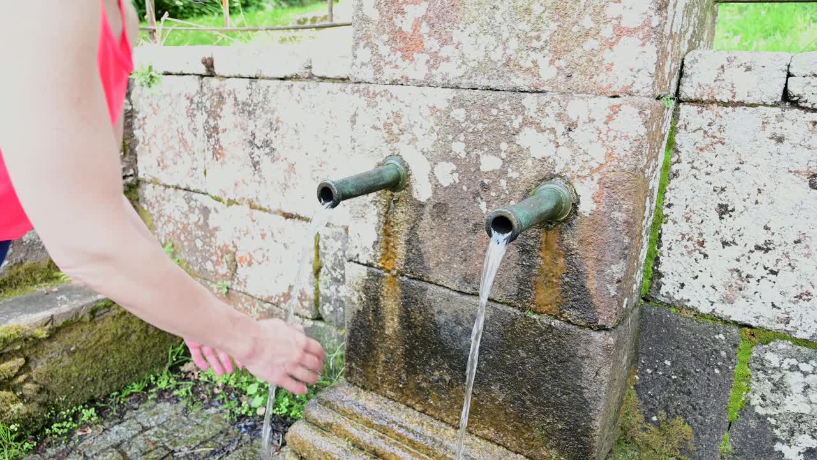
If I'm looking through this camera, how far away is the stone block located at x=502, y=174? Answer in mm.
1881 millimetres
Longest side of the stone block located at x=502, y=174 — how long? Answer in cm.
74.6 centimetres
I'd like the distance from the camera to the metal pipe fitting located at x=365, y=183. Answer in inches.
75.7 inches
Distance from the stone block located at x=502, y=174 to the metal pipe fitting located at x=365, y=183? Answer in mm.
346 millimetres
